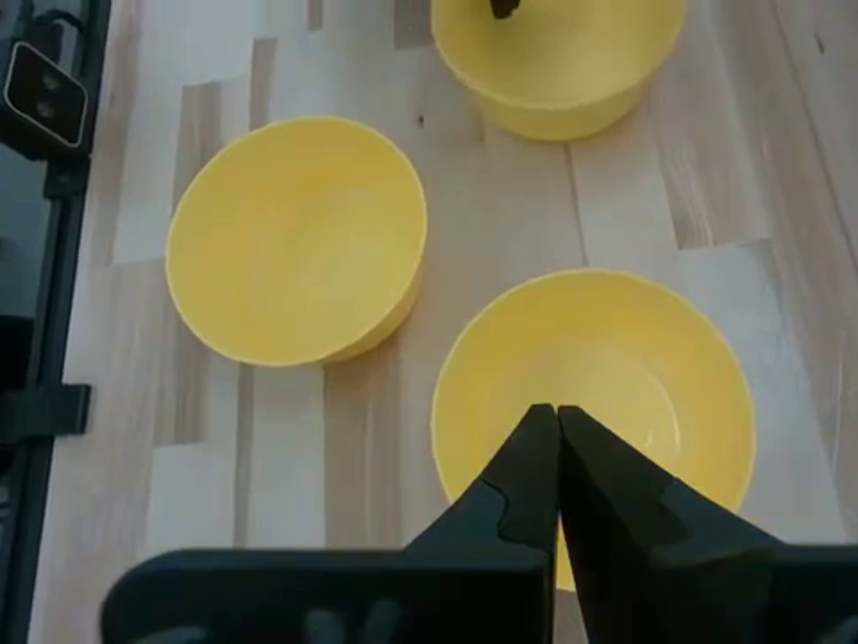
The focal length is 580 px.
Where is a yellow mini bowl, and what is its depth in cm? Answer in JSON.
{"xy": [590, 340], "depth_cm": 26.5}
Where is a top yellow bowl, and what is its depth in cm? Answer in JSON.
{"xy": [555, 65], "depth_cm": 31.4}
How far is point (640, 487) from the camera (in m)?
0.07
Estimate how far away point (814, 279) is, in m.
0.27
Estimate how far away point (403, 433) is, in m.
0.27
